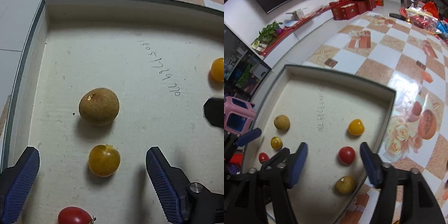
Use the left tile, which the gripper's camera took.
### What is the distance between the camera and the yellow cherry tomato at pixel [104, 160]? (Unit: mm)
Depth: 115 mm.

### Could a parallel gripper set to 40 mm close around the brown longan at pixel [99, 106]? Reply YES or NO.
YES

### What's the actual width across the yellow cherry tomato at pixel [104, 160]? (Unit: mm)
That'd be about 21 mm.

